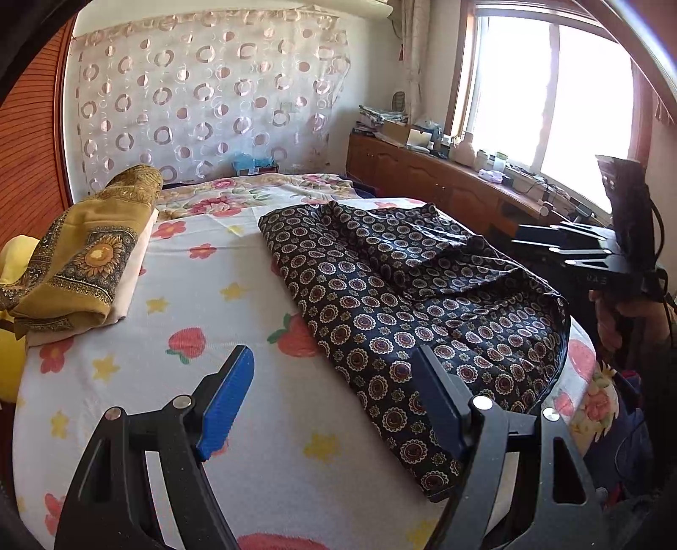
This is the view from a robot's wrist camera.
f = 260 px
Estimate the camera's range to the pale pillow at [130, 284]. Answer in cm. Estimated at 20.0 centimeters.
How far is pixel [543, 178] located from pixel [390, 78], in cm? About 151.1 centimeters, straight-line.
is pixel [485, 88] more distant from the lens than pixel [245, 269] Yes
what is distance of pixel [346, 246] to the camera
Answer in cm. About 25.7 centimeters.
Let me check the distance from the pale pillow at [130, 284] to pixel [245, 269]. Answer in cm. Around 12.1 centimeters, point to point.
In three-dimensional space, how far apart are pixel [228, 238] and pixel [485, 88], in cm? 193.5 centimeters
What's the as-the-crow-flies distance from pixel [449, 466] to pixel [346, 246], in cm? Straight line: 20.9 centimeters.
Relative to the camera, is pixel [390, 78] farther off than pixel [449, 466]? Yes
